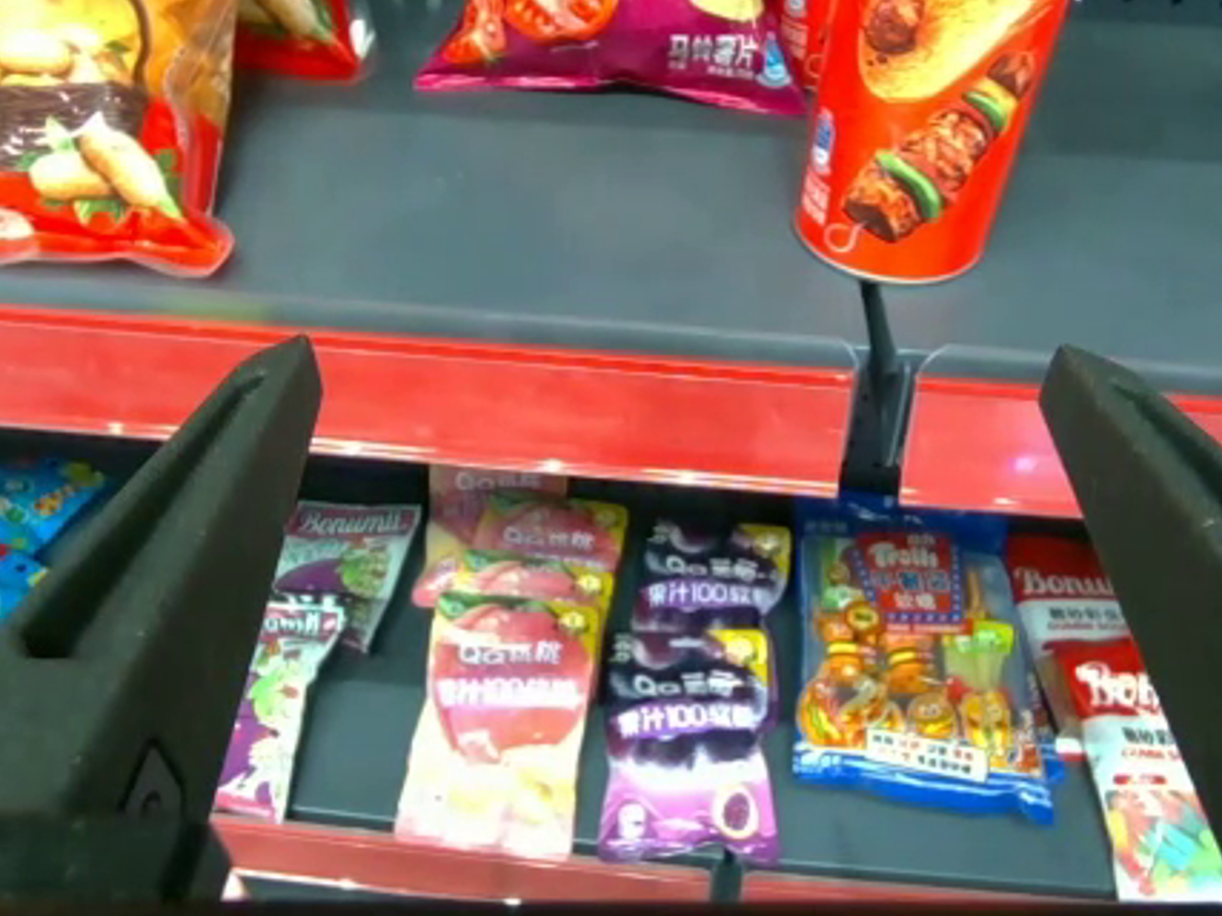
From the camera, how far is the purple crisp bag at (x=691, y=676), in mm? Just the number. 653
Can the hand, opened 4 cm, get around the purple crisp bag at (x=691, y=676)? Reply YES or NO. NO
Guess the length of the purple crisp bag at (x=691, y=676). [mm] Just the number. 143
